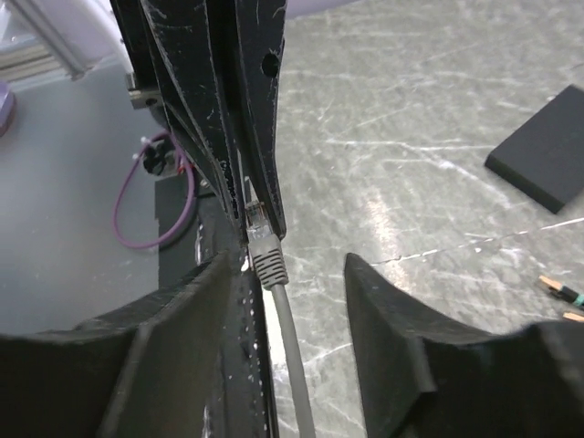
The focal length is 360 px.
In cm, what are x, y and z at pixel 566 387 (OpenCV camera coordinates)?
(2.3, 1.5, 3.0)

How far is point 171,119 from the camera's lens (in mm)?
185

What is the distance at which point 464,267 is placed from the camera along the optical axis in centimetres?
40.3

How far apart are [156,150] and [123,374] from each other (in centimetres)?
54.8

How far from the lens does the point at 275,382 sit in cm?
38.1

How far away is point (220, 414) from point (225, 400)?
0.015 meters

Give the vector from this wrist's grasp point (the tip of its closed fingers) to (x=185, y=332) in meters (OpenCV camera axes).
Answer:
(-0.023, 0.011, -0.059)

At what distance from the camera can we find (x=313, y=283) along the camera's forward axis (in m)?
0.425

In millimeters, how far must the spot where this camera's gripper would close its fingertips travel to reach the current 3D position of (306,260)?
293

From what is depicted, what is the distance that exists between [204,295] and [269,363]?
0.315 m

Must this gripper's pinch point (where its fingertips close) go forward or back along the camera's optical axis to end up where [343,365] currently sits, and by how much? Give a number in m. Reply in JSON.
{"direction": "forward", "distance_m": 0.228}

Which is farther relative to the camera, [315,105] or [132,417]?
[315,105]

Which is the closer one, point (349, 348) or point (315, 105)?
point (349, 348)

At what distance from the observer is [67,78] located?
0.697m

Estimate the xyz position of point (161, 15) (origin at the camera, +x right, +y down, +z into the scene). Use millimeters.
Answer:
(-46, -68, 119)

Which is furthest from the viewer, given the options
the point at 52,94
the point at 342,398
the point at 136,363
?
the point at 52,94

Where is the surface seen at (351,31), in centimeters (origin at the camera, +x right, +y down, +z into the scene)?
(9.3, -32.5, 62.4)

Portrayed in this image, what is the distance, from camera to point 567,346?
0.032 meters

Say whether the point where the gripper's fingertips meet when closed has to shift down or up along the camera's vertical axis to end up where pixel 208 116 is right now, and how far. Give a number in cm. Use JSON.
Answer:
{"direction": "up", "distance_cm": 5.9}

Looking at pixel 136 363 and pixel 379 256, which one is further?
pixel 379 256

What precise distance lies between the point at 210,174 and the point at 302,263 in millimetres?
272

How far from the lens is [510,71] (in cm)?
52.3

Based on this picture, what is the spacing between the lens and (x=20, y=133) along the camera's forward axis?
64.5 centimetres

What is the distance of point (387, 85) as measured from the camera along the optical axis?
0.551 metres

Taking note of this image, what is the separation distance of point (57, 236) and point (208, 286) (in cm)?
52.1

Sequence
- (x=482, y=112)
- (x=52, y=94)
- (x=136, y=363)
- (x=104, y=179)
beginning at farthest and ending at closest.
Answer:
(x=52, y=94)
(x=104, y=179)
(x=482, y=112)
(x=136, y=363)

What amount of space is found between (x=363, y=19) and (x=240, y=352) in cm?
58.4
